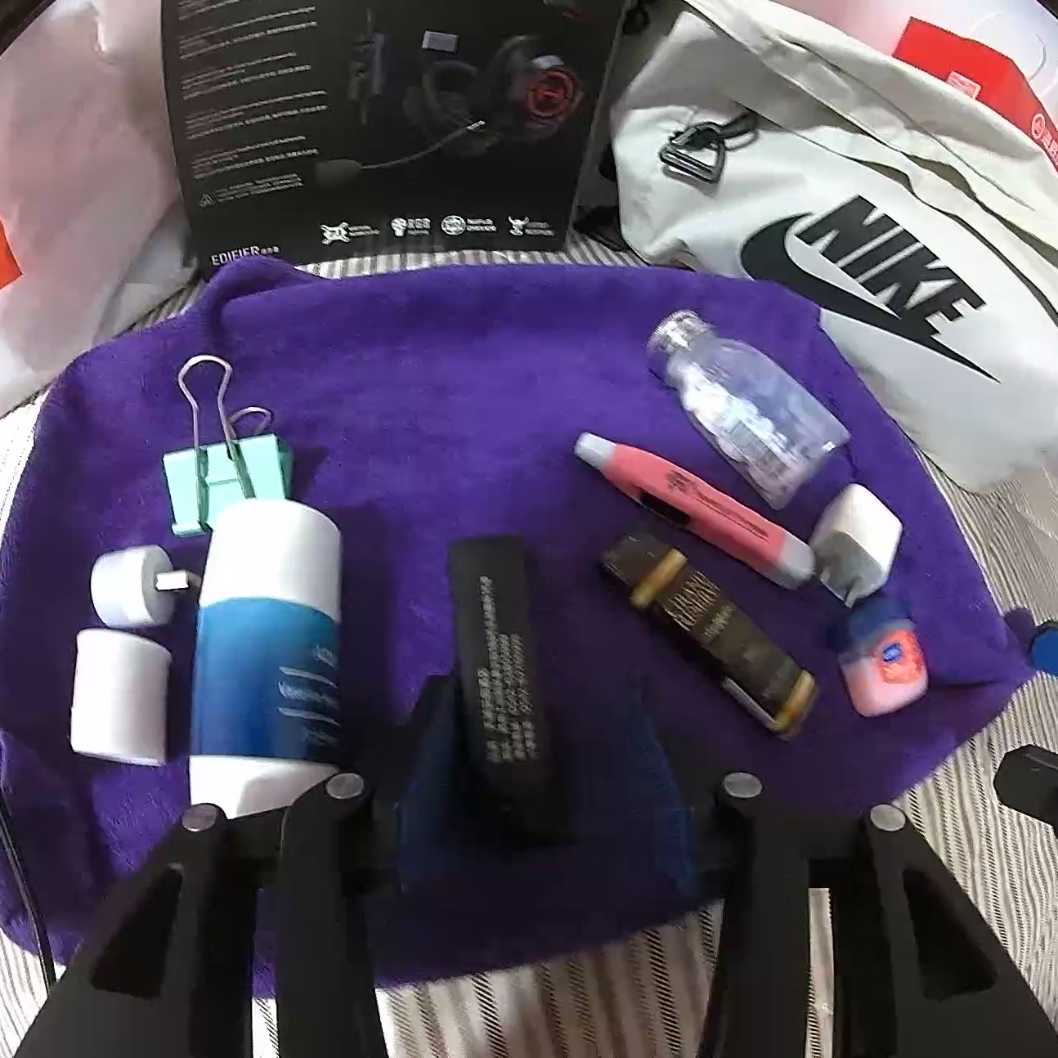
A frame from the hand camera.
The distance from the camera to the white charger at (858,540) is 0.141m.
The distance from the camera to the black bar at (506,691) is 0.117m.
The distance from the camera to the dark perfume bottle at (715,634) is 0.134m.
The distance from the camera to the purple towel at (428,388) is 0.173m.
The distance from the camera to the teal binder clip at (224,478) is 0.129m.
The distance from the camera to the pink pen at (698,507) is 0.152m.
